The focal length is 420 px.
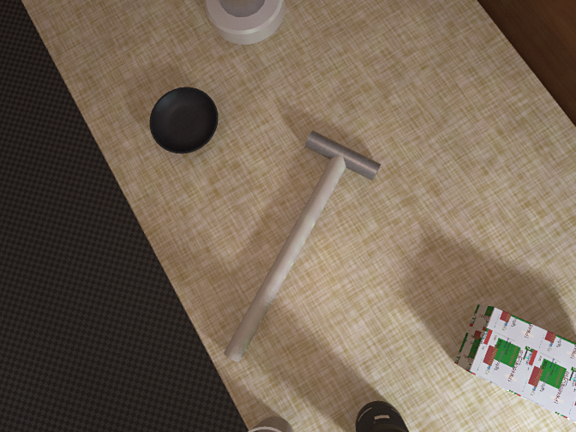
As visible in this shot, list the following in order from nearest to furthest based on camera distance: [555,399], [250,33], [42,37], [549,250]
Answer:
[555,399]
[549,250]
[250,33]
[42,37]

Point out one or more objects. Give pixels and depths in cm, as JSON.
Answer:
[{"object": "hammer", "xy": [299, 233], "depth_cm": 58.7}, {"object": "bowl", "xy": [183, 120], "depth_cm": 65.6}, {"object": "box", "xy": [536, 364], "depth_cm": 49.3}]

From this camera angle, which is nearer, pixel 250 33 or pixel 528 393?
pixel 528 393

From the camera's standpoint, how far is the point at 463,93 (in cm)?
61.9

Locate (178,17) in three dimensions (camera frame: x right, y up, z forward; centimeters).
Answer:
(-17.6, 32.0, 69.0)

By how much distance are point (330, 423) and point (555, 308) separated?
339mm

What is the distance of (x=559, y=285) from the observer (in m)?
0.563

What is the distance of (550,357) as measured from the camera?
49.3 centimetres

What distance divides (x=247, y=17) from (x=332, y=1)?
0.140 meters

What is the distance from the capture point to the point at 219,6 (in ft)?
2.119

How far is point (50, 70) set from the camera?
150.8 cm

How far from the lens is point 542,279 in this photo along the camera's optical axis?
566 millimetres

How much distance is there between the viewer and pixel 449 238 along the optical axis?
1.930 ft

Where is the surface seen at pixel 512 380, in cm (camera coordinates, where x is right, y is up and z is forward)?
(26.6, -19.5, 49.4)

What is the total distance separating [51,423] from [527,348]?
4.504 feet

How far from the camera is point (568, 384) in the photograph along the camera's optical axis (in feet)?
1.595

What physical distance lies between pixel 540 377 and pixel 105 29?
2.629ft

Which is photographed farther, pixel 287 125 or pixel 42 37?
pixel 42 37
